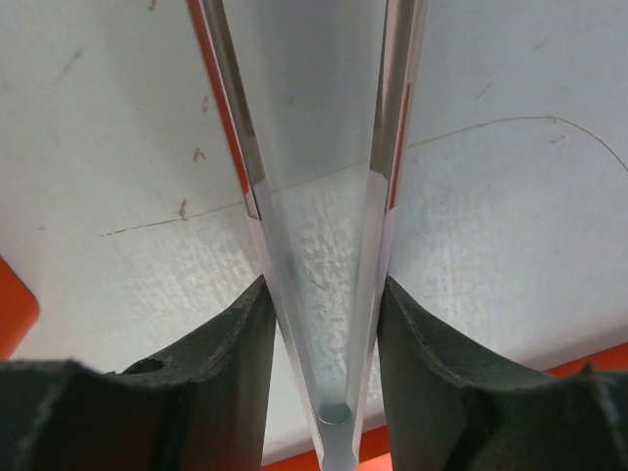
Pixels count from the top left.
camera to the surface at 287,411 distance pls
It's 20.0 centimeters away.

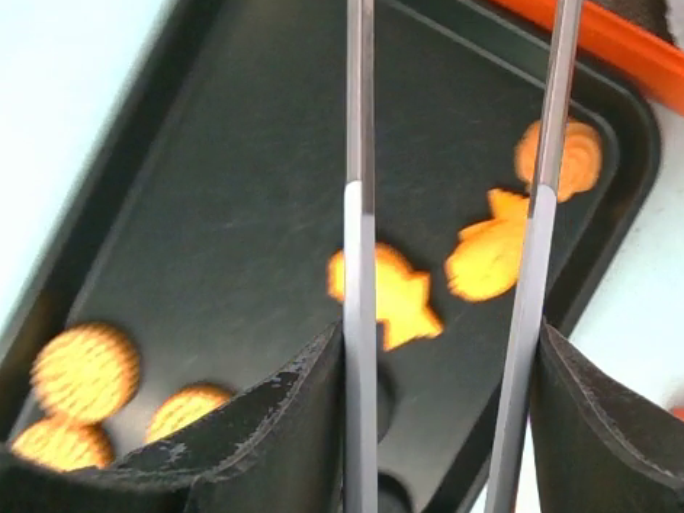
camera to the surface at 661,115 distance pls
It's 29.5 centimeters away.

